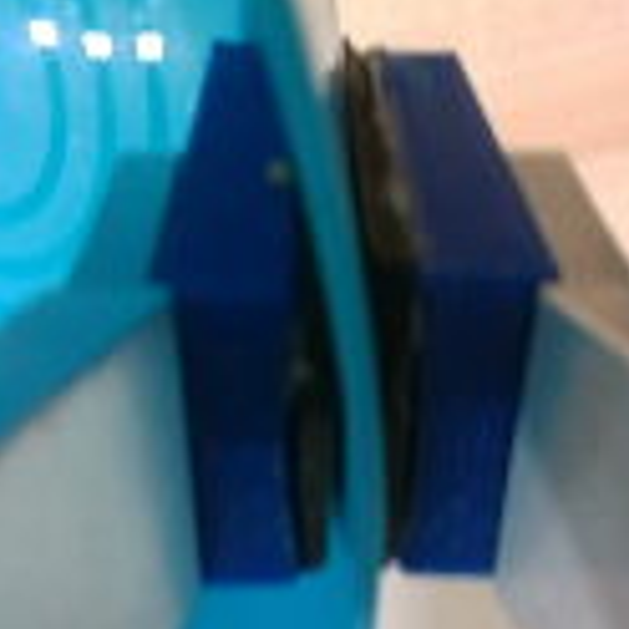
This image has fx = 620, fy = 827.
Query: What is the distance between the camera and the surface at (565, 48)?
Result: ~262 mm
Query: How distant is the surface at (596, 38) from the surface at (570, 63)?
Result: ~12 mm
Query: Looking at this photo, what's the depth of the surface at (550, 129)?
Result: ~275 mm
